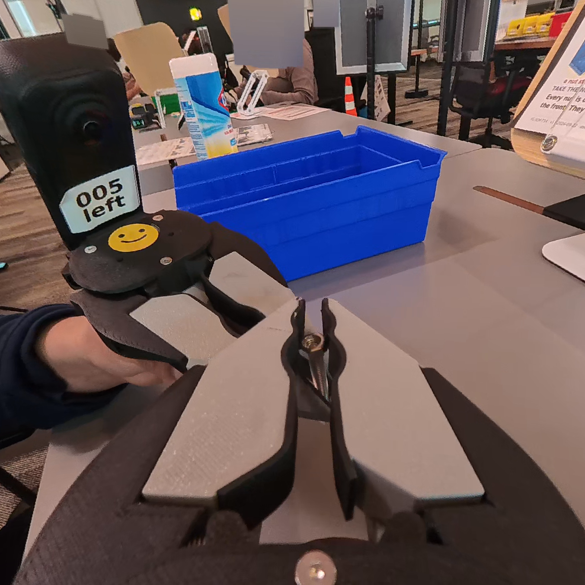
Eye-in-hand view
How far does the camera sit from point 405,451 (m)? Digits only.
0.067
How far does the camera sit from point 43,389 (m)? Digits only.
0.271
How far does the camera sit from point 41,15 (m)? Digits only.
5.644
How far does the camera sit from point 14,14 (m)? Digits only.
5.460
How far does the camera sit from point 106,368 (m)? Digits only.
0.238
How far does the camera sit from point 576,73 (m)? Digits only.
0.301
